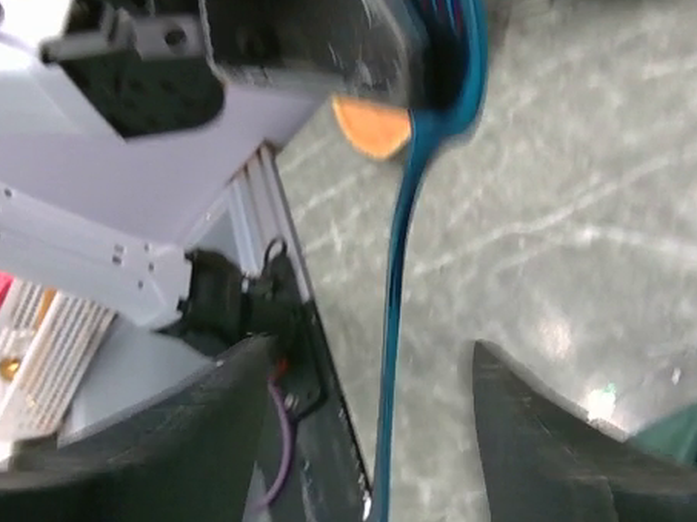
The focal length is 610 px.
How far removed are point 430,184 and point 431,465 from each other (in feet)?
0.842

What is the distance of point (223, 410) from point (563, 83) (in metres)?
0.476

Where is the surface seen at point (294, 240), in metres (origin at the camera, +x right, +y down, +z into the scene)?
(-0.061, -0.023, 0.706)

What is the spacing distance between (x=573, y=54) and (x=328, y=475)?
0.421 metres

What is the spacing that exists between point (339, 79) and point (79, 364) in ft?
3.289

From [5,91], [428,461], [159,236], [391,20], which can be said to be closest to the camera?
[391,20]

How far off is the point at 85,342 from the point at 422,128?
997 mm

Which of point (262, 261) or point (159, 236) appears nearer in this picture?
point (262, 261)

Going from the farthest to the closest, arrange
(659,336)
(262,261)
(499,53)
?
(262,261), (499,53), (659,336)

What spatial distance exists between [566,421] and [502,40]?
542mm

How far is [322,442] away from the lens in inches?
22.02

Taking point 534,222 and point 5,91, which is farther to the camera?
point 534,222

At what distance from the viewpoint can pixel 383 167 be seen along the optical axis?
0.632m

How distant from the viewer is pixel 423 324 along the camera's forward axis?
1.706 ft

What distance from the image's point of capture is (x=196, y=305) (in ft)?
1.774

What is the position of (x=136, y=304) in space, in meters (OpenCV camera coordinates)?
(-0.176, 0.036, 0.515)

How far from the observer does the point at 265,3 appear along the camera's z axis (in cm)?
14.4

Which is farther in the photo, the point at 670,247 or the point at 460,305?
the point at 460,305

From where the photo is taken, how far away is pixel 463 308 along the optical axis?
19.44 inches

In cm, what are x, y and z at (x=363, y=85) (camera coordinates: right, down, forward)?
(0.3, -3.3, 11.3)

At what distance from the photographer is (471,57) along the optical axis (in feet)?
0.320

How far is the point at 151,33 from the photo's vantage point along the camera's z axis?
165mm

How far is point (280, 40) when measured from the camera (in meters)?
0.143
